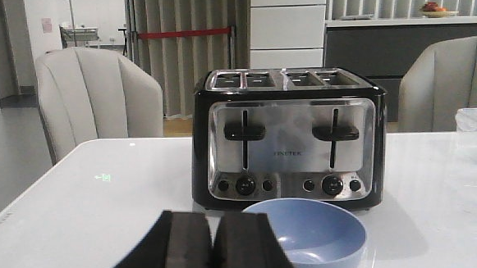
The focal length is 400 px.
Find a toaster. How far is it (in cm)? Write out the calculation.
Pixel: (278, 133)
Edges: (193, 138), (384, 139)
Size in the image = sqrt((384 - 193)**2 + (139 - 138)**2) = 191 px
Actual size ~ 24.8 cm
Depth = focal length * actual size / size in the image = 400 * 24.8 / 191 = 51.9 cm
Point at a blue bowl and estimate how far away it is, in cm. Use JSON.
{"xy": [321, 237], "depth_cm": 46.7}
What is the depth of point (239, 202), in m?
0.549
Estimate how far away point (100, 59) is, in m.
1.586
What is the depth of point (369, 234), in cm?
51.1
